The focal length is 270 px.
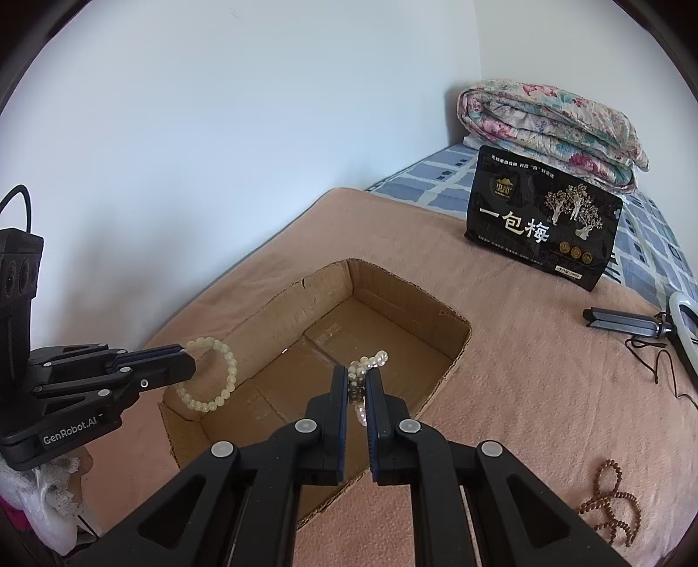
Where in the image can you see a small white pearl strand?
(371, 360)

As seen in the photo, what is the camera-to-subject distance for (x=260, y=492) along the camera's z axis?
0.050 m

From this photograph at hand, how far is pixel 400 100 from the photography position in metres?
0.568

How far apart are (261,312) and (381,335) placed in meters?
0.129

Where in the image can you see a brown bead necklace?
(611, 502)

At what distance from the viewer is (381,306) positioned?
0.995ft

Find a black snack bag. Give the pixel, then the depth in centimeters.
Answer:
(541, 223), 29.8 centimeters

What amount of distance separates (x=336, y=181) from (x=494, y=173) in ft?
1.114

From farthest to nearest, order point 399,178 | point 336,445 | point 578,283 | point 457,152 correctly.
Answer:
point 457,152
point 399,178
point 578,283
point 336,445

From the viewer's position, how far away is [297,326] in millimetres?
297

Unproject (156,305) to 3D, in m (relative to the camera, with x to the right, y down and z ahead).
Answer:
(-0.312, 0.004, 0.348)

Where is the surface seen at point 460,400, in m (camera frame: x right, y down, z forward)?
(0.105, 0.093, 0.230)

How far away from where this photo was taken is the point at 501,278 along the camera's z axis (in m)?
0.330

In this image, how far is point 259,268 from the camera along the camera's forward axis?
40.8cm

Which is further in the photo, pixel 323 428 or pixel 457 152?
pixel 457 152

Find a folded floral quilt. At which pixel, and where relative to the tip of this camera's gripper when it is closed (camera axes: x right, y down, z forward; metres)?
(550, 127), offset (0.665, -0.626, 0.431)

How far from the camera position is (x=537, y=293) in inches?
11.92

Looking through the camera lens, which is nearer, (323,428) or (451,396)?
(323,428)

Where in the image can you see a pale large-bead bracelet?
(231, 371)

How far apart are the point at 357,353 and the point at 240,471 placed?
21.7 centimetres

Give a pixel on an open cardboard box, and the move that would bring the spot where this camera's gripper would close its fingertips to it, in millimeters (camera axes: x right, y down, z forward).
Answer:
[306,301], offset (-51, -38, 165)

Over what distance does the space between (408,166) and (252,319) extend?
2.251 ft

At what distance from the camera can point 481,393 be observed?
23.1 cm
